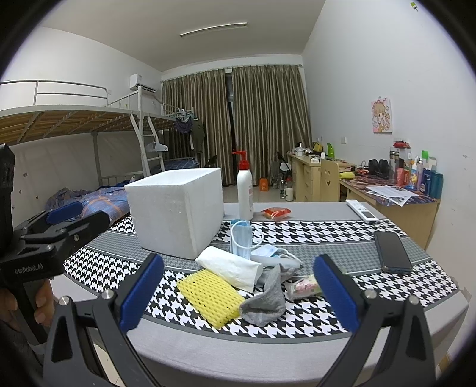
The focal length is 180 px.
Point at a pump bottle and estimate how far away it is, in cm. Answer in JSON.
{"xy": [244, 190], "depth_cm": 50.2}
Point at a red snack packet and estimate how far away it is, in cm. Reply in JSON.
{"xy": [275, 212], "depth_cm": 53.5}
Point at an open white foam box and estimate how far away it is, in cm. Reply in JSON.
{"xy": [175, 211], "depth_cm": 33.2}
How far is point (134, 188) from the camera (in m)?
0.349
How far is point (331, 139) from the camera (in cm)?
246.0
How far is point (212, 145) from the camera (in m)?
3.961
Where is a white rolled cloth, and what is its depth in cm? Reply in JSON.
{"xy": [231, 268], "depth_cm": 28.7}
